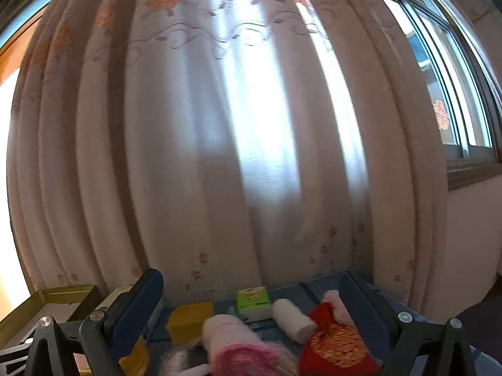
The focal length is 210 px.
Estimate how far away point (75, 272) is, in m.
0.31
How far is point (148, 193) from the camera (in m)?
0.31
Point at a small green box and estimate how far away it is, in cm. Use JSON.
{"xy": [253, 301], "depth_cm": 29.2}
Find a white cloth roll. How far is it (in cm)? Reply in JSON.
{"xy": [293, 320], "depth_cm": 23.0}
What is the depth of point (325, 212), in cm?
35.5
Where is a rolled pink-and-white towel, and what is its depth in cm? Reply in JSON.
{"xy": [237, 351], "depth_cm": 14.0}
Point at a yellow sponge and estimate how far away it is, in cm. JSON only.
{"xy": [190, 320], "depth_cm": 22.5}
